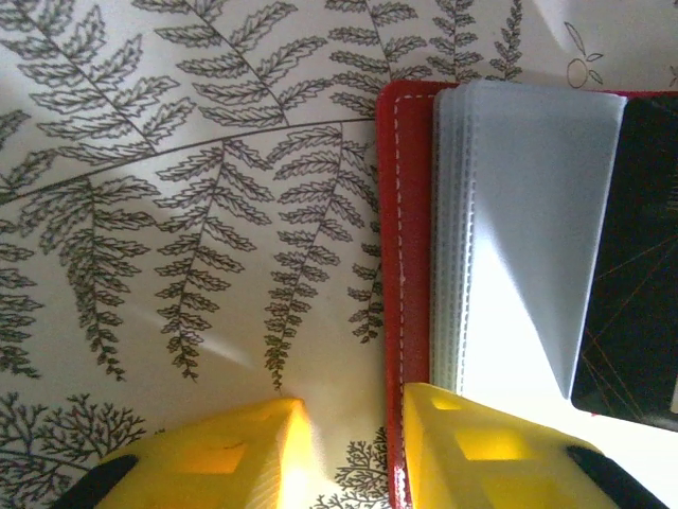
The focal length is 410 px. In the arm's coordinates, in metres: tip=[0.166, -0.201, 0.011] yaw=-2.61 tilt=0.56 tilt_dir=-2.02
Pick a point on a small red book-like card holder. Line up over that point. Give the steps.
Small red book-like card holder: at (406, 101)
Spot straight below the gripper: (345, 401)
Offset right in the picture ~ 0.014 m
Offset up in the picture ~ 0.067 m
Picture right, in the arm's axes = (cos(yaw), sin(yaw)) = (cos(-2.61), sin(-2.61)) = (-0.862, -0.507)
Picture up, in the arm's axes = (-sin(yaw), cos(yaw)) = (0.507, -0.862)
Move = offset right * picture right + offset up * picture up = 0.014 * (-0.862, -0.507) + 0.067 * (0.507, -0.862) = (0.022, -0.065) m
Target = tip + move = (0.166, -0.201) + (0.022, -0.065) = (0.188, -0.266) m
Length of the move = sqrt(0.022**2 + (-0.065)**2) = 0.069 m
Lined up before the move (within 0.02 m)? 0.069 >= 0.02, so no
